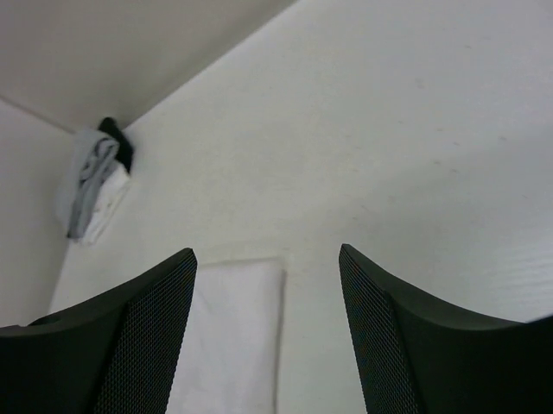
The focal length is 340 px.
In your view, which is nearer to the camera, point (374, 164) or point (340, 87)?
point (374, 164)

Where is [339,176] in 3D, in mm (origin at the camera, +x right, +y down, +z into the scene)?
(57, -32, 319)

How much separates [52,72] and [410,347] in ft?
2.742

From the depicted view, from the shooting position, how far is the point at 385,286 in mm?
96

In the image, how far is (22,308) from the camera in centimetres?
70.6

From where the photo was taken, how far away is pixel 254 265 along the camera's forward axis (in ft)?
1.149

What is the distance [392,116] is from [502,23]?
0.347 ft

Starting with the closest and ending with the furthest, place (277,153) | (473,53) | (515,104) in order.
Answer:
(515,104), (473,53), (277,153)

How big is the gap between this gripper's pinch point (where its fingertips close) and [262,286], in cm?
19.2

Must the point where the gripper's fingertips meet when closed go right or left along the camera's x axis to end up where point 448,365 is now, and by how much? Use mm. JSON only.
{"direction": "right", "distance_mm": 32}

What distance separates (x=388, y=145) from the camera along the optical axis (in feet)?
0.969

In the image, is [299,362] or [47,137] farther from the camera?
[47,137]

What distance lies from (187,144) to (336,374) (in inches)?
16.25

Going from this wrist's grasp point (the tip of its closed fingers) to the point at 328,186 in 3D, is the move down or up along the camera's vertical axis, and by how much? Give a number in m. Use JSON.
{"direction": "up", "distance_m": 0.041}

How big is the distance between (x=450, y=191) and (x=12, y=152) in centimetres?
89.4

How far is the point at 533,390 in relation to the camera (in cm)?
4.1

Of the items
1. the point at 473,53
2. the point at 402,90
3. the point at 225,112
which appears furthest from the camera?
the point at 225,112

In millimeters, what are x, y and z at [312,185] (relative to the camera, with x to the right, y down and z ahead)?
(34, -25, 336)

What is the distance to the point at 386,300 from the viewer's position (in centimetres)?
8.7

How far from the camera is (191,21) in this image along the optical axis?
553mm

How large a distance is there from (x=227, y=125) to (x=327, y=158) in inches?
7.91

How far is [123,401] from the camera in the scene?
8.1 cm

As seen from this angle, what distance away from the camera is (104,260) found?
0.593 metres

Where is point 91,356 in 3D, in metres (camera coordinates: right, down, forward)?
(-0.038, 0.030, 0.068)

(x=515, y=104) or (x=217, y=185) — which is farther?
(x=217, y=185)

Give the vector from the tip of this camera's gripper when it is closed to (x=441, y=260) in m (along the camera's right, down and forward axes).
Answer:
(0.118, 0.016, 0.085)

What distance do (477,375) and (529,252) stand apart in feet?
0.638
